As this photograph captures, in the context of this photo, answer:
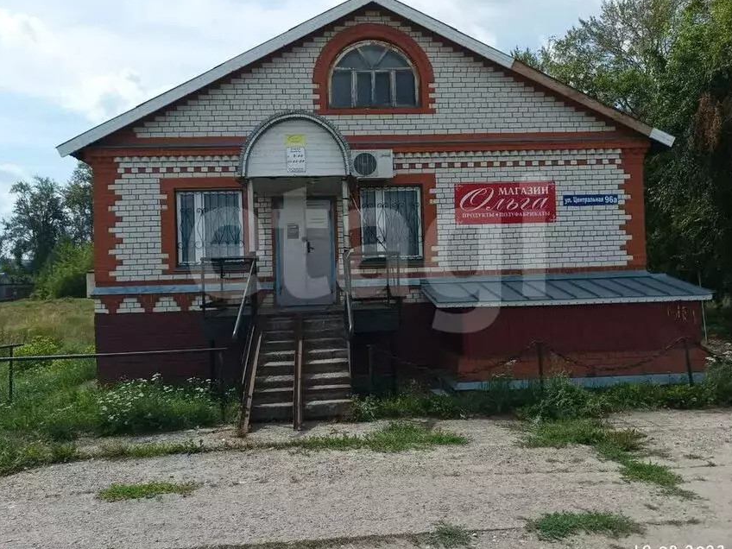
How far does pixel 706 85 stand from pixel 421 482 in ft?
39.2

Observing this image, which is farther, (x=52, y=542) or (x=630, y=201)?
(x=630, y=201)

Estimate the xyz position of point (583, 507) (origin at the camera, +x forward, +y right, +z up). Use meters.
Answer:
(6.73, 1.98, -2.12)

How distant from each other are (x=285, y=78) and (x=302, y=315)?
4.45m

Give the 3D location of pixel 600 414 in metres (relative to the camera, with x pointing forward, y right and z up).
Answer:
(10.47, 3.33, -1.99)

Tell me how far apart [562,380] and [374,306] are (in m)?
3.31

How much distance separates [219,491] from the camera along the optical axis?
7.48 m

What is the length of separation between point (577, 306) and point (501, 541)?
722cm

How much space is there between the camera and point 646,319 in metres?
12.7

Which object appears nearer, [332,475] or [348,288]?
[332,475]

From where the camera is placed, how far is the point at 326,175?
12764 mm

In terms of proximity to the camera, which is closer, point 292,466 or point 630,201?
point 292,466

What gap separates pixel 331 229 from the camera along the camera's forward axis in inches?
552

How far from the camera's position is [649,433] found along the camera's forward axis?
9.55 metres

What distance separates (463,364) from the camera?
1231cm

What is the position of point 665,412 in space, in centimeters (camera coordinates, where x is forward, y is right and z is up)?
(1091, 444, -204)

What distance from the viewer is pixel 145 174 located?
43.3 ft

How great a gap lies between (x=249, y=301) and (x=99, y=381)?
3021 mm

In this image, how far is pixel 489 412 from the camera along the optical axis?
10.8 m

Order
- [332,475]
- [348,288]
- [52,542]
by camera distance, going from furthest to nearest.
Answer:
1. [348,288]
2. [332,475]
3. [52,542]

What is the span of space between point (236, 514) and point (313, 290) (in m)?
7.36

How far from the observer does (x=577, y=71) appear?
2887 centimetres

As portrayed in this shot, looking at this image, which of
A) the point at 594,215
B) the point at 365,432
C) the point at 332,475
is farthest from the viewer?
the point at 594,215
